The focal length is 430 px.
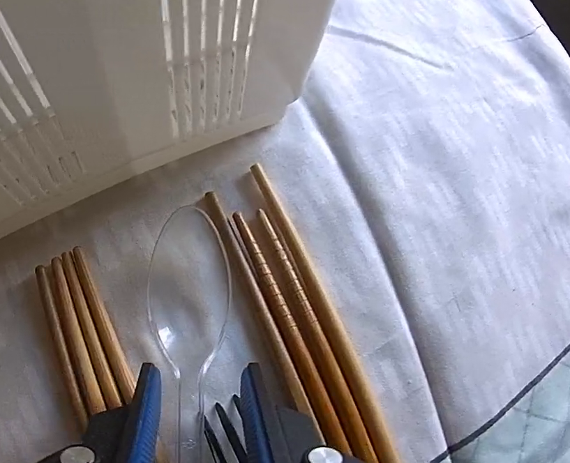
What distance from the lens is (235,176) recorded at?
0.16 meters

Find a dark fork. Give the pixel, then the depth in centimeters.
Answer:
(231, 444), 12.6 centimeters

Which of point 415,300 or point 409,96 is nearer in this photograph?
point 415,300

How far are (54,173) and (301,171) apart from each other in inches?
3.47

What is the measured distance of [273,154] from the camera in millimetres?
162

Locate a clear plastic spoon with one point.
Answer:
[192, 305]

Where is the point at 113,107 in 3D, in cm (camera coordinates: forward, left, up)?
(10.1, 4.3, 3.3)

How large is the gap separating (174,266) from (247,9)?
0.09 m

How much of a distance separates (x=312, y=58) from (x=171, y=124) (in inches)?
1.93

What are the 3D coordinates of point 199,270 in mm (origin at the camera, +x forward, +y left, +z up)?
(143, 29, -13)

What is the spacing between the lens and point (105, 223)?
141 mm

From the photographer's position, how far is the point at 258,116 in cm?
14.9

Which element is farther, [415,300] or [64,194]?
[415,300]

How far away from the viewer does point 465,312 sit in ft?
0.52

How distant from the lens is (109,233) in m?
0.14

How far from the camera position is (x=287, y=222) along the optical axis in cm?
15.0

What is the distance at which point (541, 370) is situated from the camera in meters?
0.16

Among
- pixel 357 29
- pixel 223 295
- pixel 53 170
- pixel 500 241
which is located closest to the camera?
pixel 53 170

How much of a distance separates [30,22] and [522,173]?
20.5 cm
